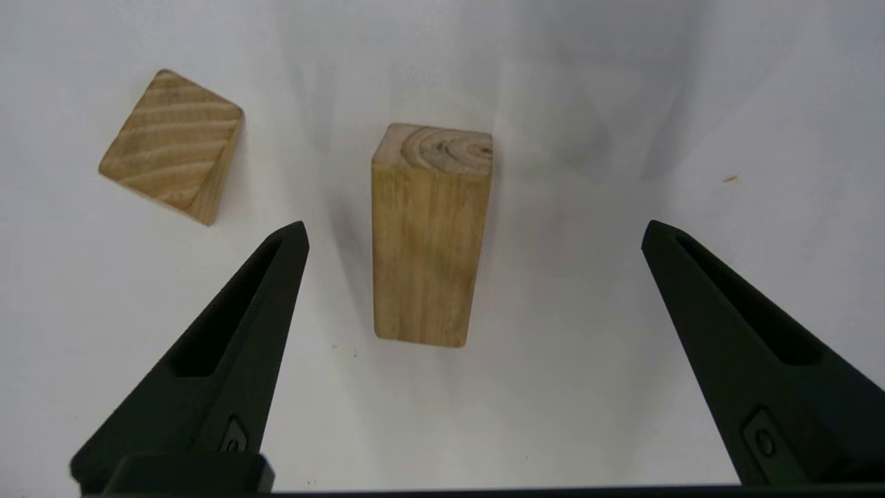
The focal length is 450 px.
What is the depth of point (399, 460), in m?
0.239
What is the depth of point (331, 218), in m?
0.152
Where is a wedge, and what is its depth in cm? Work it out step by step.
Location: (171, 144)
Edges: (153, 200), (208, 89)
Size in pixels = √((208 - 153)² + (200 - 89)²) = 124 px
Physical size ≈ 3.5 cm
Depth = focal length × physical size / size in pixels = 450 × 3.5 / 124 = 12.7 cm
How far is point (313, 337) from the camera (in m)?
0.187
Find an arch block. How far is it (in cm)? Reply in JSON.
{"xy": [429, 236], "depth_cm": 11.5}
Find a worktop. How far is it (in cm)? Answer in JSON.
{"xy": [588, 346], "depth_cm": 17.8}
